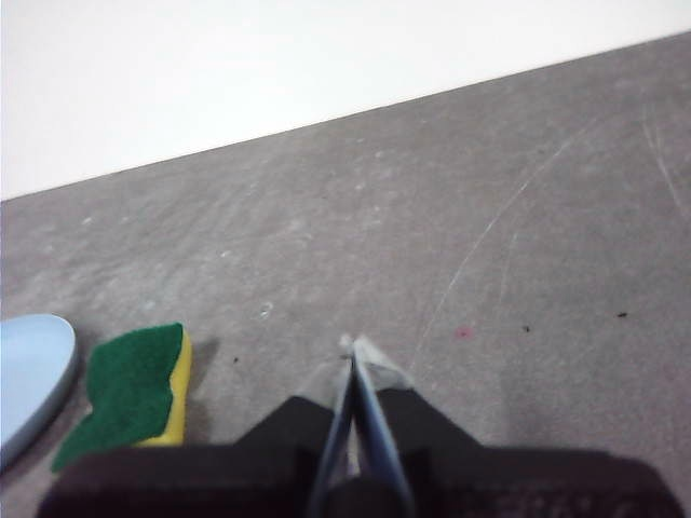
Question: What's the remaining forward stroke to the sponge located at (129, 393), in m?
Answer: Approx. 0.129 m

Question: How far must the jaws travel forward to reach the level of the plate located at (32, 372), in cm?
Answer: Approx. 21.5 cm

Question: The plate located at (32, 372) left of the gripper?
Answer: Yes

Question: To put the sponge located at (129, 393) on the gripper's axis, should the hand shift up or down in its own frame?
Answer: Down

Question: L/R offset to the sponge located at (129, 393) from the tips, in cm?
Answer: 13.5 cm left

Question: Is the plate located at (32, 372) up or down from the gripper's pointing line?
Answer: Down

